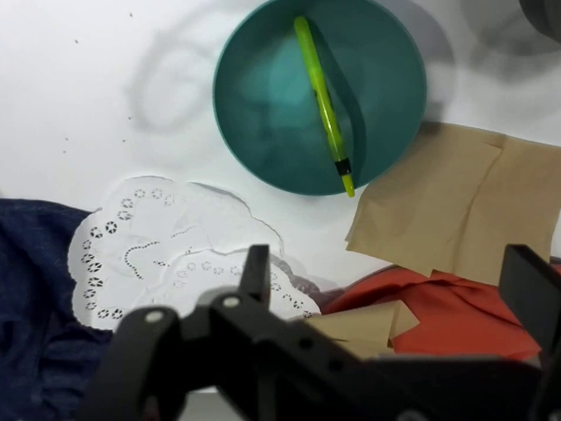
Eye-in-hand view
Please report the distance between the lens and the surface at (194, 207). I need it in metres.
Its depth is about 0.476 m.

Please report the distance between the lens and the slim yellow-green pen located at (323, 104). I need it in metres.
Its depth is about 0.371 m.

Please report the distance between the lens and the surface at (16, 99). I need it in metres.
Its depth is about 0.407 m.

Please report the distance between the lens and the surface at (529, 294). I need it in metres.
Its depth is about 0.135 m.

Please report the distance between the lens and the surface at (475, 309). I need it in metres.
Its depth is about 0.535 m.

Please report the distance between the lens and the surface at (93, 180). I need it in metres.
Its depth is about 0.459 m.

